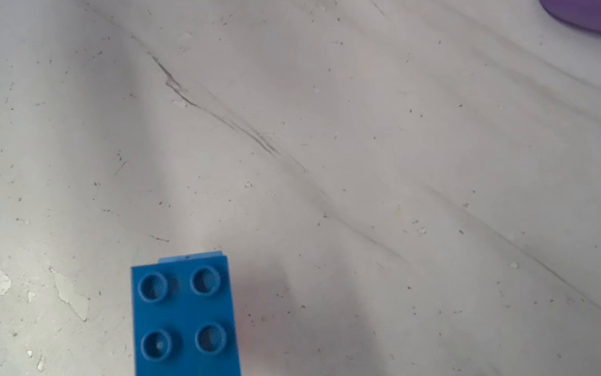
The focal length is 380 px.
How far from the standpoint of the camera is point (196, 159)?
0.831 ft

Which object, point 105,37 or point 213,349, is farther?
point 105,37

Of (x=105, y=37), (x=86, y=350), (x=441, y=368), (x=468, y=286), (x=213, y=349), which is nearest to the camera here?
(x=213, y=349)

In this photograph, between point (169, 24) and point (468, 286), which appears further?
point (169, 24)

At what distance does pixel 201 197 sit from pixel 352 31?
0.164m

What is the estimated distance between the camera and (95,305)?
206 millimetres

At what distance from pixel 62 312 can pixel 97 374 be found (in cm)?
4.2

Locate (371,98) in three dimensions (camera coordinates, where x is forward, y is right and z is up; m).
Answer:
(0.293, 0.044, 0.056)

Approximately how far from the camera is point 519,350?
0.245 metres

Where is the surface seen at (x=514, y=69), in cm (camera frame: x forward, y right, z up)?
(32.1, 14.2, 7.4)

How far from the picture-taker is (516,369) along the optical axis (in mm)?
241

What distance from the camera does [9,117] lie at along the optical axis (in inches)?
9.44

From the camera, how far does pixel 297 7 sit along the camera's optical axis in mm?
314

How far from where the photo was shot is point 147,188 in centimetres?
24.0

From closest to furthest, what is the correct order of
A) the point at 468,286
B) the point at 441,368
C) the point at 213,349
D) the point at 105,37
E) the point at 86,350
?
1. the point at 213,349
2. the point at 86,350
3. the point at 441,368
4. the point at 468,286
5. the point at 105,37

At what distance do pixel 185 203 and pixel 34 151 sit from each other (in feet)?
0.379

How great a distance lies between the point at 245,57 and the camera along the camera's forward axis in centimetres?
29.0

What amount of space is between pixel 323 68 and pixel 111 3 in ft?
0.568

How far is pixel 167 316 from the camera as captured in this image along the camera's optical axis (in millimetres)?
108

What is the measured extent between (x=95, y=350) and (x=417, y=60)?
286 mm

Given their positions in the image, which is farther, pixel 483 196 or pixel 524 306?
pixel 483 196

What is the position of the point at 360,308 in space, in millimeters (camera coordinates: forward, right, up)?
(237, 33, -67)

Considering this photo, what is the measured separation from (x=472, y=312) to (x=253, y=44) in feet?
0.724
